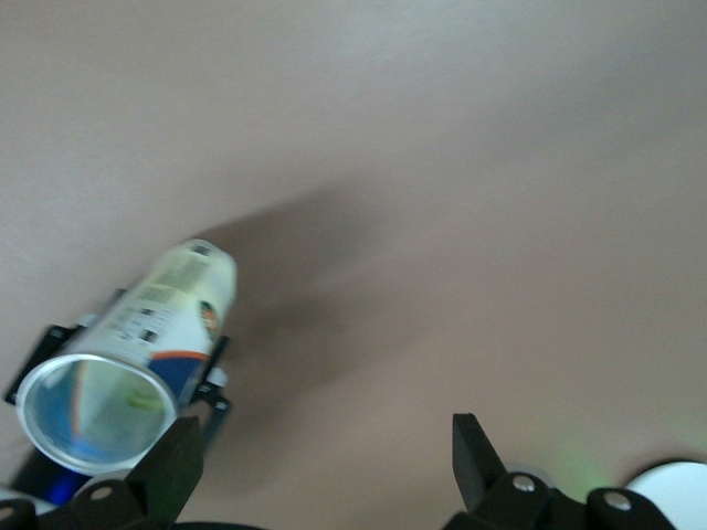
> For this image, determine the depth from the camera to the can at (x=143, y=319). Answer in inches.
around 9.6 inches
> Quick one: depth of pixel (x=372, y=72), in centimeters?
around 35.6 centimeters
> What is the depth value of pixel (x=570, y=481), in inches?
around 21.6 inches
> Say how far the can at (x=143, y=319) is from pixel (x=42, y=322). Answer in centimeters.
around 25.0 centimeters
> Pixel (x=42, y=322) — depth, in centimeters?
around 41.3 centimeters
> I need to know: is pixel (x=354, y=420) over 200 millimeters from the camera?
yes
